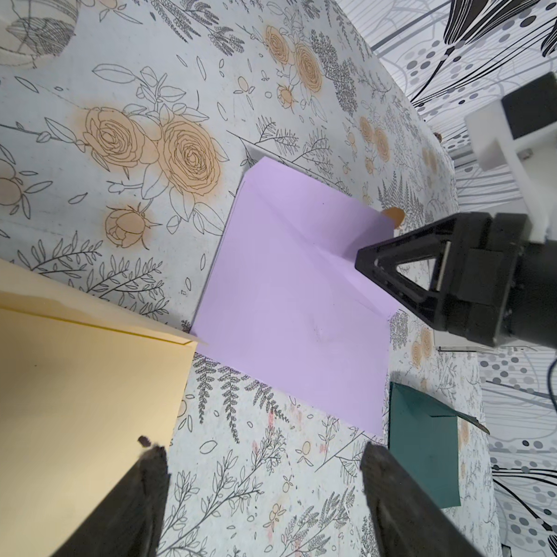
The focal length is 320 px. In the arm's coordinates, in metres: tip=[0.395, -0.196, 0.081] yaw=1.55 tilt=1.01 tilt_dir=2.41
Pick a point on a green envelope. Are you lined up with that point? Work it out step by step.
Green envelope: pixel (421, 418)
Where the gripper would land if it went straight down: (150, 428)
Gap right in the image ≈ 0.337 m
Gap up in the image ≈ -0.034 m (as if seen from straight overhead; perspective puts the point's pixel above the landing spot)
Image right, in the arm's axes = (cos(yaw), sin(yaw)) = (cos(1.55), sin(1.55)) = (0.021, 1.000)
Image up, in the arm's axes = (-sin(yaw), cos(yaw)) = (-1.000, 0.021)
Move = gap right × image right + gap up × image up = 0.337 × (0.021, 1.000) + (-0.034) × (-1.000, 0.021) = (0.041, 0.336) m
Target = tip + move = (0.395, -0.196) + (0.041, 0.336) = (0.436, 0.140) m
Length of the move = √(0.041² + 0.336²) = 0.338 m
Lined up (within 0.02 m)? 0.338 ≥ 0.02, so no
